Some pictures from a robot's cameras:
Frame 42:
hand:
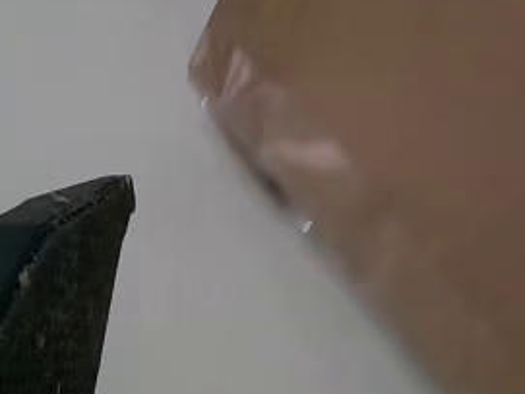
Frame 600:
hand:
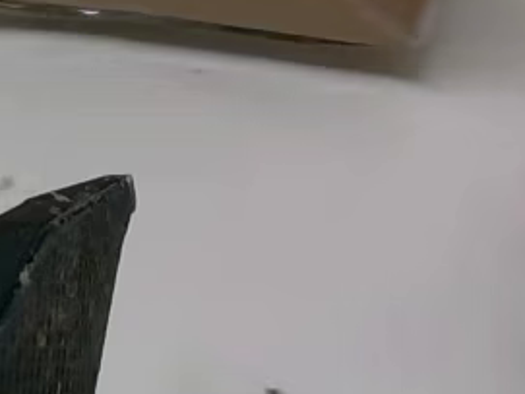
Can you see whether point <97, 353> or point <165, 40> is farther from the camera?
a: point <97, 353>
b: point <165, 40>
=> b
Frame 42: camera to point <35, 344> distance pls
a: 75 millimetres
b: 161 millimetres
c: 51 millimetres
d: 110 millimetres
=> a
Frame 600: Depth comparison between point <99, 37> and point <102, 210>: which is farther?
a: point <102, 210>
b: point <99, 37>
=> b
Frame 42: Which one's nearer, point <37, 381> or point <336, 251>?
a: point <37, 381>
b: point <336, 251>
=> a
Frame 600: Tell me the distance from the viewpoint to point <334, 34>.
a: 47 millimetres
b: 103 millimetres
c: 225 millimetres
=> c
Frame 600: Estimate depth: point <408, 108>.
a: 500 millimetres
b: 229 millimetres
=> b
